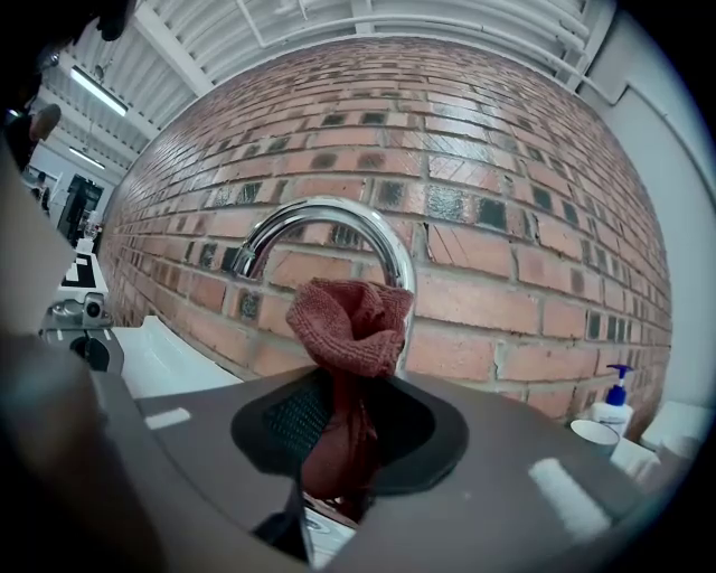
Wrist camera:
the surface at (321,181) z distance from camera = 231 mm
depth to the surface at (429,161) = 211 mm
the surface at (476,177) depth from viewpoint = 196 mm
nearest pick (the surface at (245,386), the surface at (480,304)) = the surface at (245,386)
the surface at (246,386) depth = 65 mm
